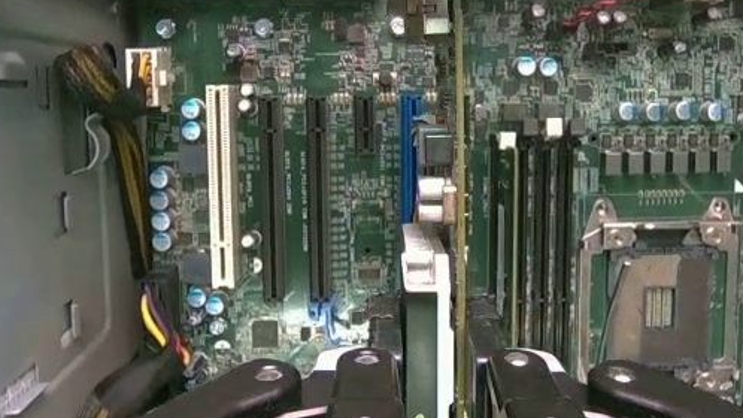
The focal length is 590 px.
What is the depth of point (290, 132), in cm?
25.7
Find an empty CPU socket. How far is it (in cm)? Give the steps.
Location: (658, 293)
Opposite edges: (582, 283), (736, 283)
Span in pixels = 736 - 582 = 154 px
True span ≈ 7.5 cm
Depth = focal length * true span / span in pixels = 590 * 7.5 / 154 = 28.7 cm
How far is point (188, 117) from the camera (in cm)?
24.7
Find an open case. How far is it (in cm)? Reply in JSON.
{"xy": [9, 266], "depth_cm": 16.8}
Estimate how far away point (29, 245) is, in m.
0.178
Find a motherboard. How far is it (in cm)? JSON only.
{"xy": [337, 69], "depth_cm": 25.7}
